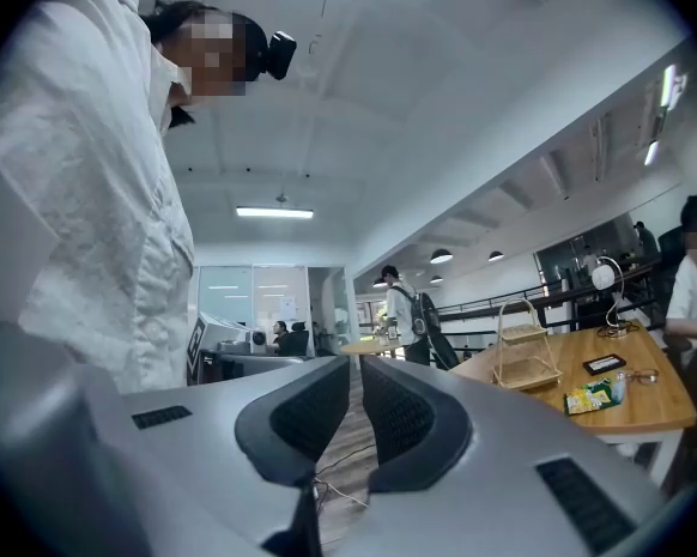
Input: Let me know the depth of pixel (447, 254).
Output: I'd say 148.6in.
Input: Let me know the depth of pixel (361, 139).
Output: I'd say 96.7in.
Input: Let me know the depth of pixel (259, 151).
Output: I'd say 93.4in.
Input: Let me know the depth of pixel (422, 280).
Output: I'd say 276.3in.
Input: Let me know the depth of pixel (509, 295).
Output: I'd say 199.9in.
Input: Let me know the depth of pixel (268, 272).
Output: I'd say 141.4in.
